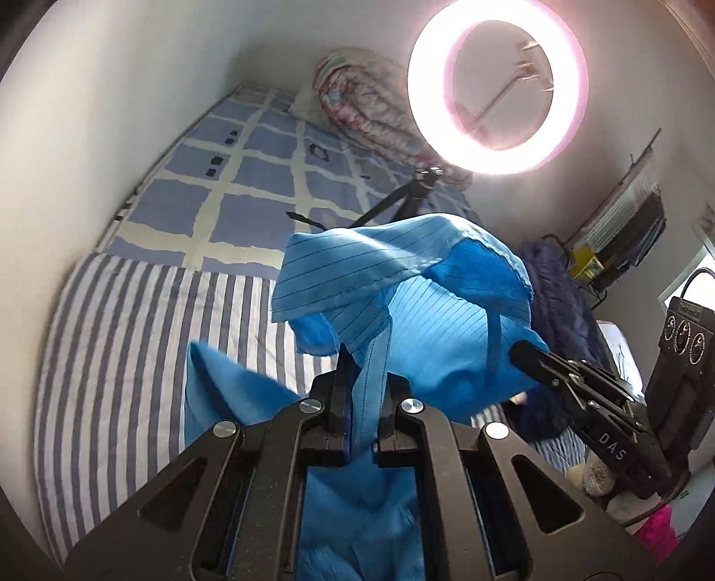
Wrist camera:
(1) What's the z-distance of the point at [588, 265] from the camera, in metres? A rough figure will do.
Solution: 1.74 metres
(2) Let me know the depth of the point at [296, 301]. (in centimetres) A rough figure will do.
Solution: 11 centimetres
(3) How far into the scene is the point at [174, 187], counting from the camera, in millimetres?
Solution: 351 millimetres
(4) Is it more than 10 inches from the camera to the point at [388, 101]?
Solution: yep
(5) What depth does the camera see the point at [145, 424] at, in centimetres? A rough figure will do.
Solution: 16 centimetres
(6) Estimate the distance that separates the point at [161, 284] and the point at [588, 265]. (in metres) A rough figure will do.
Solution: 2.62 metres
